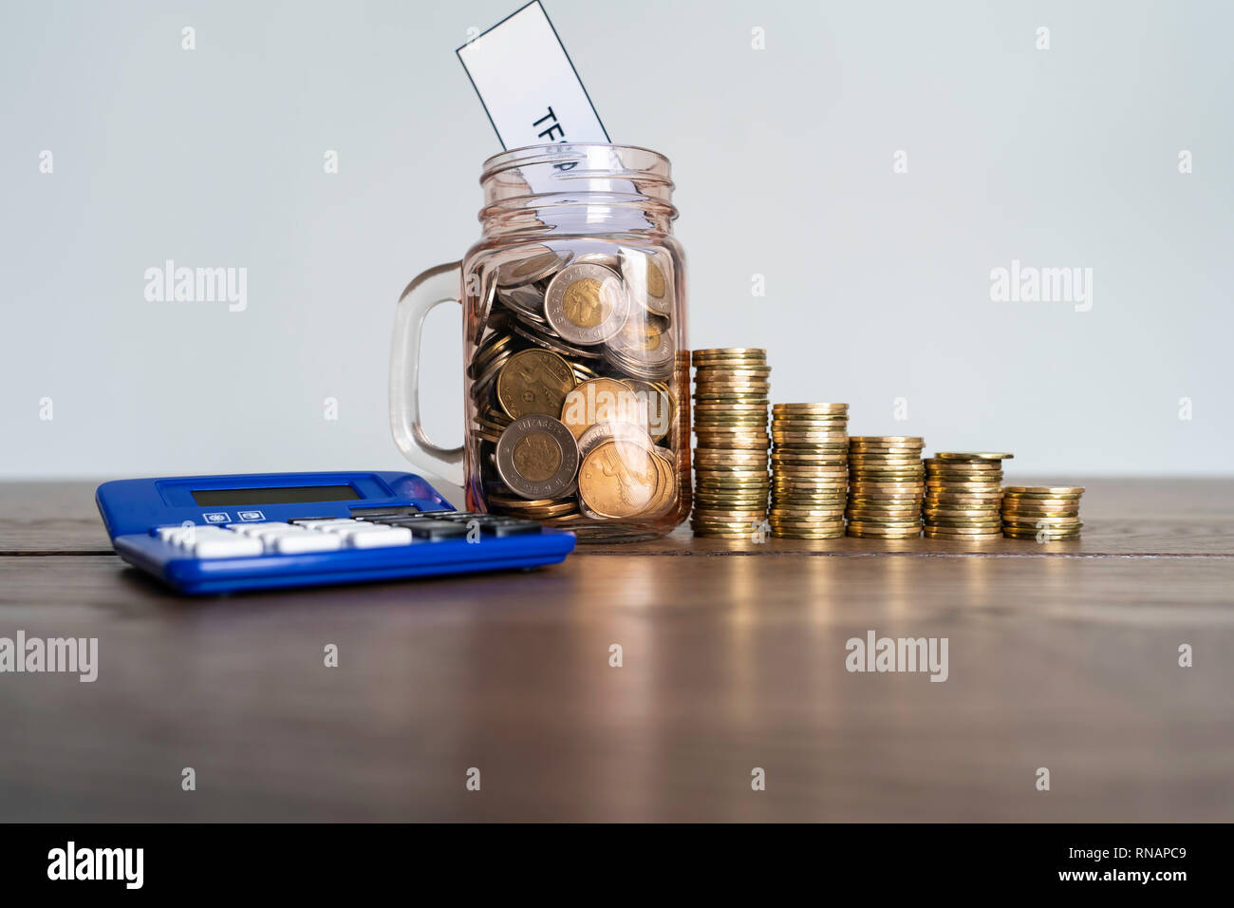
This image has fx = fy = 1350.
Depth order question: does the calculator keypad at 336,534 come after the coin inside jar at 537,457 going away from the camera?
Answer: no
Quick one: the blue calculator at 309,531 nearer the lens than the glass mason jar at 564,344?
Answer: yes
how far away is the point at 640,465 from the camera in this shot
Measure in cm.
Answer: 44.4
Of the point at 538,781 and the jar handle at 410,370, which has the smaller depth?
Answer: point at 538,781
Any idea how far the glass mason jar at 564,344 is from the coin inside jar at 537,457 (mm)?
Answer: 38
